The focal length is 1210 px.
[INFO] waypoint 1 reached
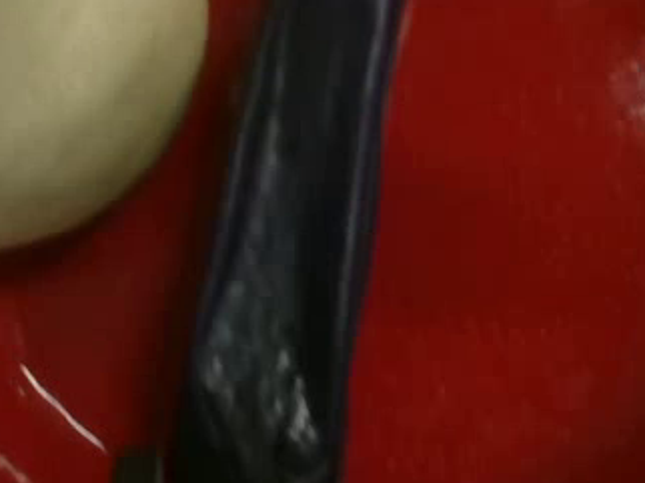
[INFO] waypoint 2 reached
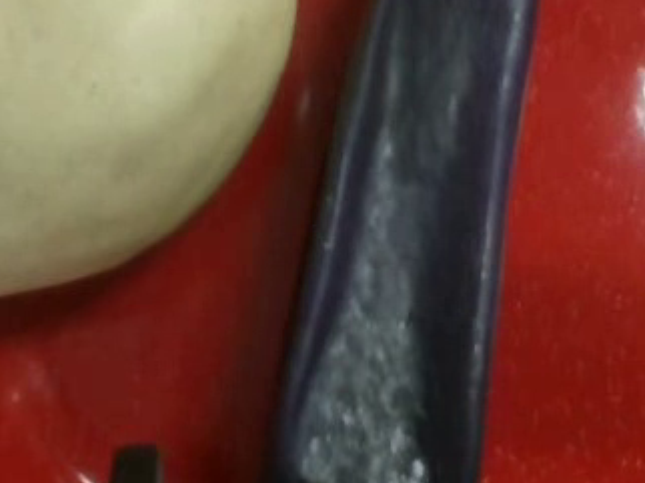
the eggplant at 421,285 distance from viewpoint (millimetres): 205
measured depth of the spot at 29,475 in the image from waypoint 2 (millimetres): 223
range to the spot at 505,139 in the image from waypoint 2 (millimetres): 212
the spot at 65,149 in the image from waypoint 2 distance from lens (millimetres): 192
